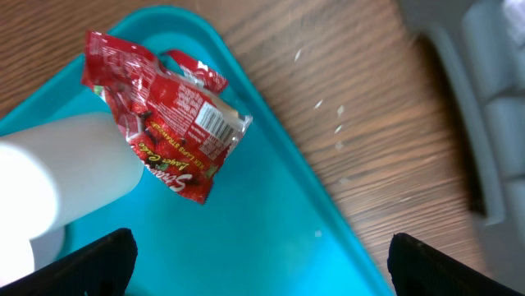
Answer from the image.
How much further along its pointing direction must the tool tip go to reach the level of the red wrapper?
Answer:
107 mm
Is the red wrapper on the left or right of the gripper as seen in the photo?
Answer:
left
